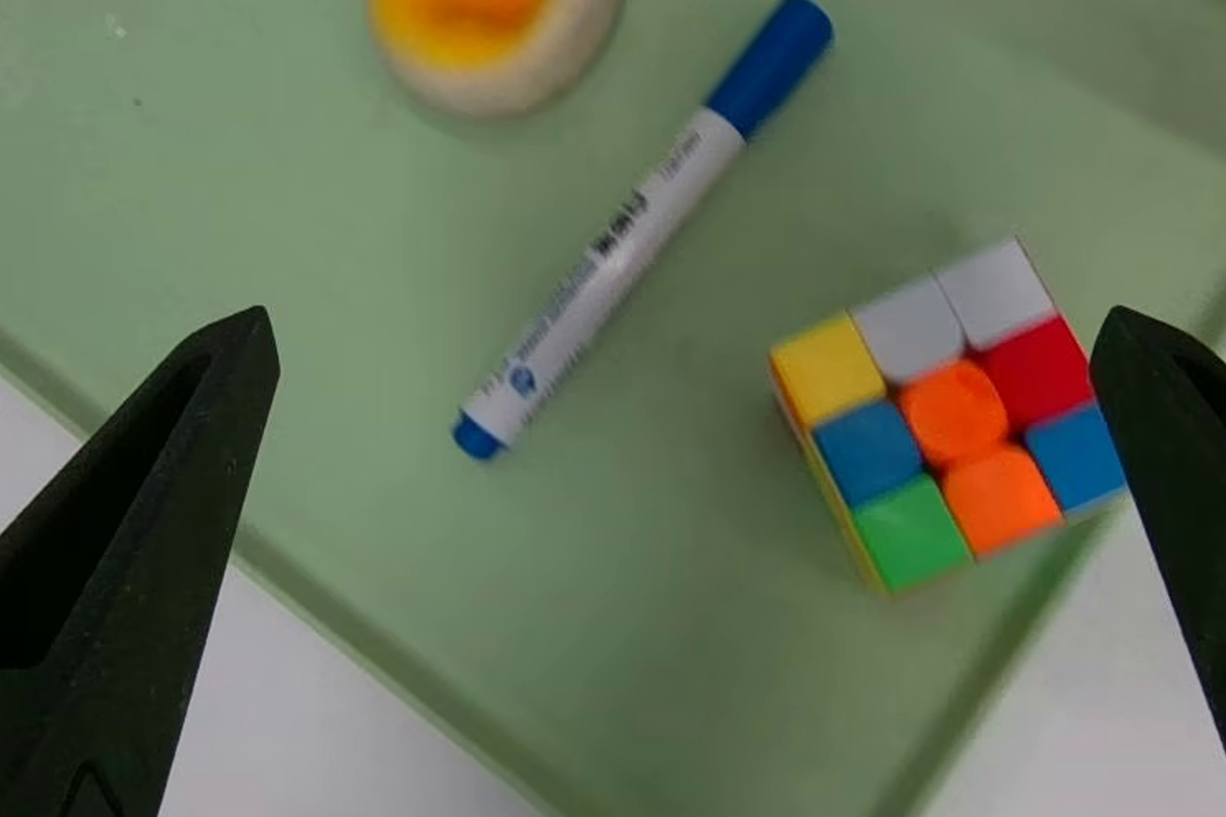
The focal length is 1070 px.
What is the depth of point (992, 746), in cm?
25.4
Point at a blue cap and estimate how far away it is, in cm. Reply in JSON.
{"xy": [787, 47], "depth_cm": 27.5}
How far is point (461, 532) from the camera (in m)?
0.283
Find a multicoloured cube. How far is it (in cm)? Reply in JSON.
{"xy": [934, 388], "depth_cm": 21.3}
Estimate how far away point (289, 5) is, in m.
0.320
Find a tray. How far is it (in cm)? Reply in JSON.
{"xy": [121, 149], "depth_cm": 32.2}
